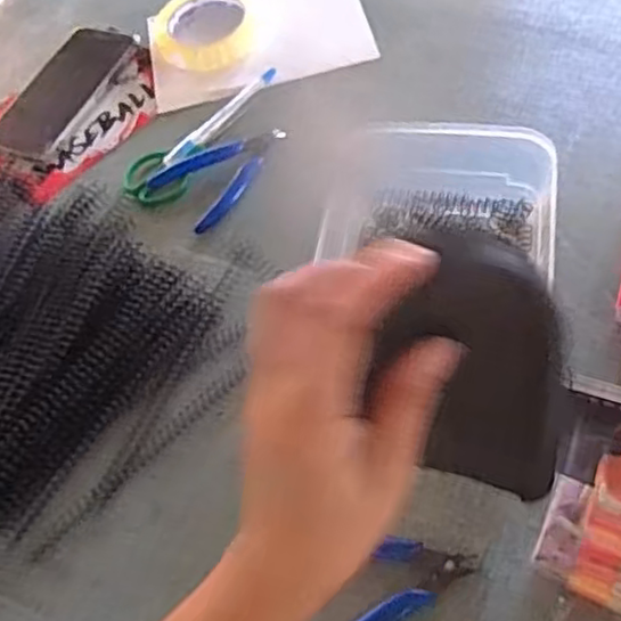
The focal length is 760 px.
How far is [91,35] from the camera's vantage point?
79.8 centimetres

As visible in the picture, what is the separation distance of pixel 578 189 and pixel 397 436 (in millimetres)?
386

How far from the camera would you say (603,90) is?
0.64 m

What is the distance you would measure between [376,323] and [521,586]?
0.831ft

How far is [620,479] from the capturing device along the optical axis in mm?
353

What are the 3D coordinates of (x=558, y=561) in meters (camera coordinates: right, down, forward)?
(0.144, 0.144, 0.430)

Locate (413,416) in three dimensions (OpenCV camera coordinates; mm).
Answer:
(40, 40, 289)

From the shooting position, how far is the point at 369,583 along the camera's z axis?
46.1 centimetres

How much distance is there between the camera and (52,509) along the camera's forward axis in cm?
53.7

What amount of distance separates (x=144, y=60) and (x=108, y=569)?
493 millimetres

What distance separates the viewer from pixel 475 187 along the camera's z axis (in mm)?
582

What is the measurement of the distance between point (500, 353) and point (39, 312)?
407 millimetres

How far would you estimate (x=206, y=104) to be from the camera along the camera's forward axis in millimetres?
720

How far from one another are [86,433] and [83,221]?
194 mm

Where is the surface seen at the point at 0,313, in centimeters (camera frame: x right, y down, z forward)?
(-23.2, 0.2, 59.8)

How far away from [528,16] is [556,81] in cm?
10.2

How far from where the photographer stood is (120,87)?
75.8 cm

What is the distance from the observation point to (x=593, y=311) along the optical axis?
533mm
